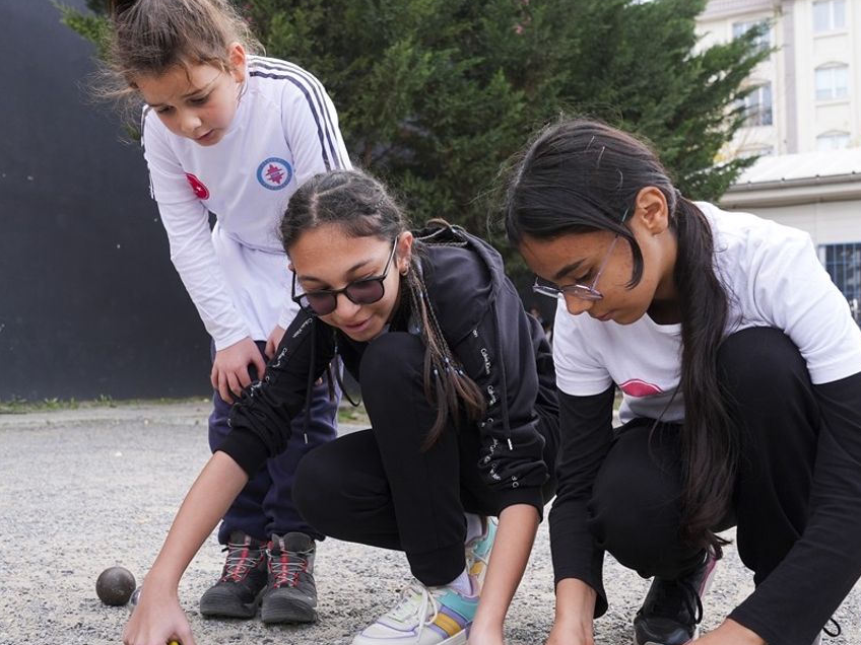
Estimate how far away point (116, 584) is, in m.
2.646
